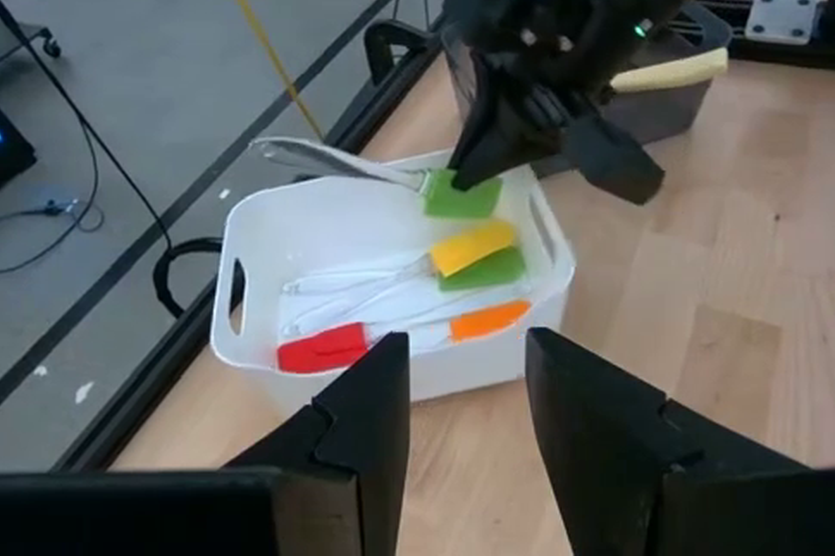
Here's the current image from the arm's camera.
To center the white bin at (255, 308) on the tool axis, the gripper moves 12 centimeters left and 11 centimeters down.
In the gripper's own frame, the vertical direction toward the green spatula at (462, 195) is down.
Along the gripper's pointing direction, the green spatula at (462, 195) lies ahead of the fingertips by 27 centimeters.
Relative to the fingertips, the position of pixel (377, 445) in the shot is lower.
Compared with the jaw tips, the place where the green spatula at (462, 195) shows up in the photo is higher.
